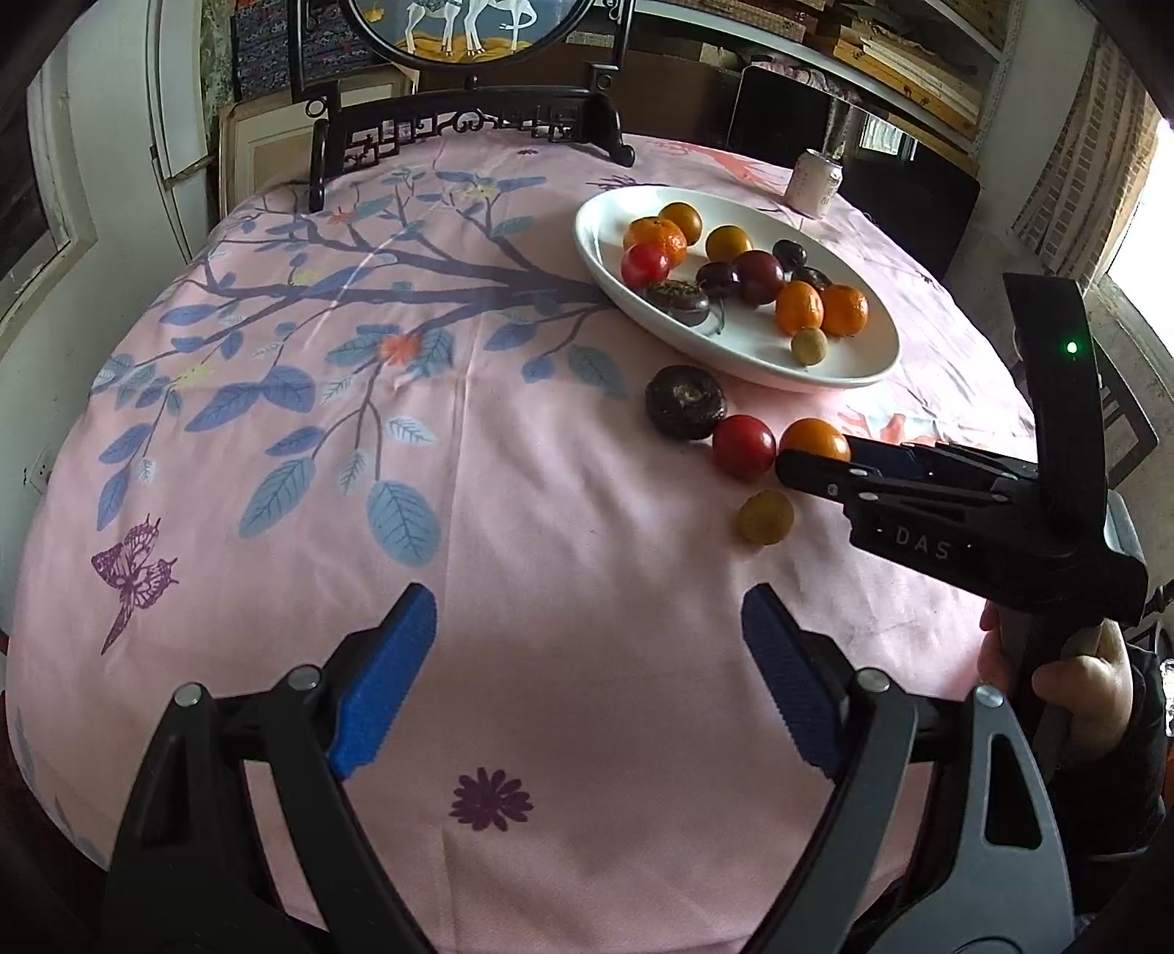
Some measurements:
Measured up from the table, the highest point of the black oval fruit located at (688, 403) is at 0.8in.
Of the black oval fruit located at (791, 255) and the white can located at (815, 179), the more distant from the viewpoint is the white can.
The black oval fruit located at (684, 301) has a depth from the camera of 9.4in.
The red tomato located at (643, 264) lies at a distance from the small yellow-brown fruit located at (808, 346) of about 4.5in.
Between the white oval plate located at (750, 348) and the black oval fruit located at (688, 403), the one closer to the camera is the black oval fruit.
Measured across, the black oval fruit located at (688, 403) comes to 1.6in.
